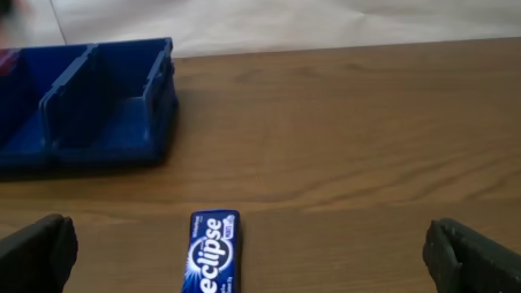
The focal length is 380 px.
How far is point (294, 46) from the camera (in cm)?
59.7
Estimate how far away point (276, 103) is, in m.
0.476
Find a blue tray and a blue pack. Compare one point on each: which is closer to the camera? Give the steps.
Blue tray: at (67, 105), depth ≈ 37.5 cm
Blue pack: at (211, 287), depth ≈ 24.1 cm
Compare the depths: 24.1 < 37.5
Closer: blue pack
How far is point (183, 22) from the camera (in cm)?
56.8
